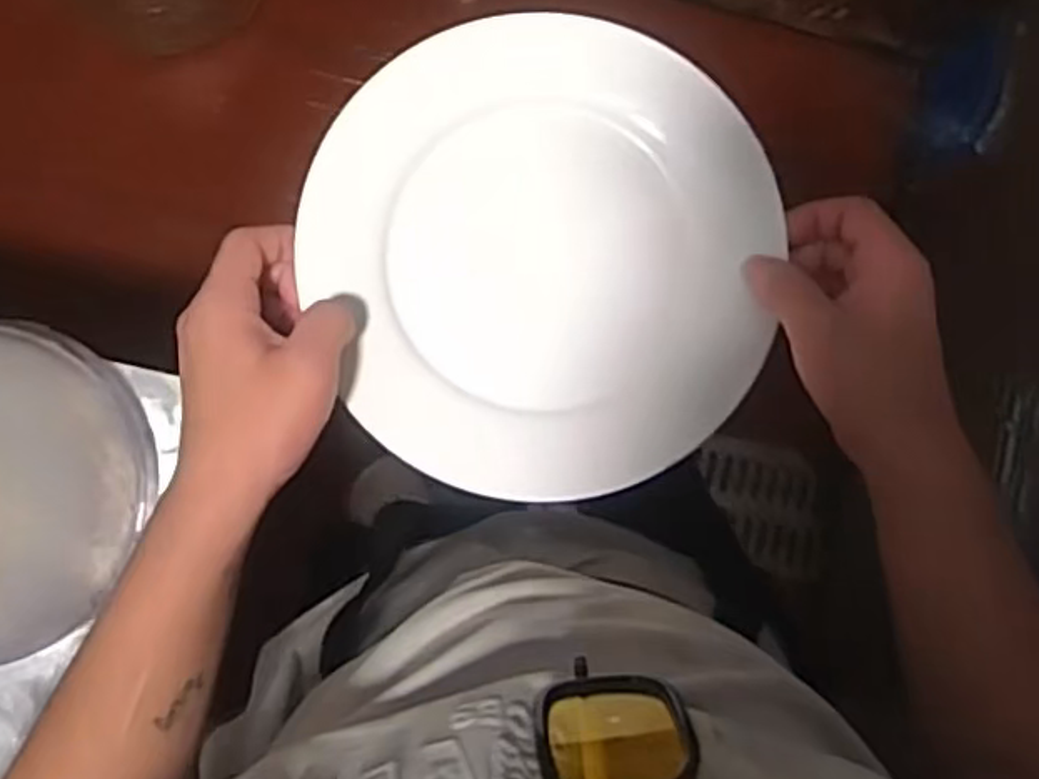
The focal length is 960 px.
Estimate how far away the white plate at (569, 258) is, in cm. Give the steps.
Endpoints: (294, 255), (786, 255)
True span ≈ 25.7 cm
Apparent span = 786 − 294 = 492 px
Depth = focal length × true span ÷ apparent span = 960 × 25.7 ÷ 492 = 50.1 cm
